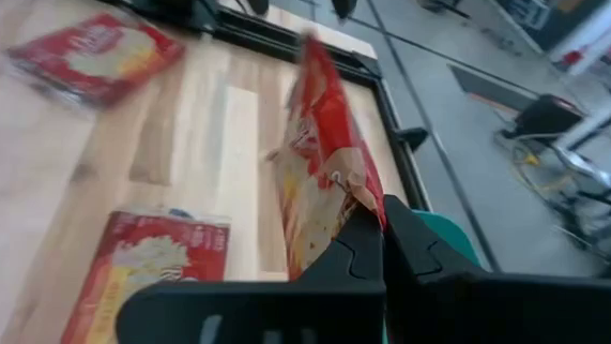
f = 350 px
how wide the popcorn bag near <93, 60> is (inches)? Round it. It measures about 6 in.
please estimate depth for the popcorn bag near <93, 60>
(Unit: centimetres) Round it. Its depth is about 39 cm.
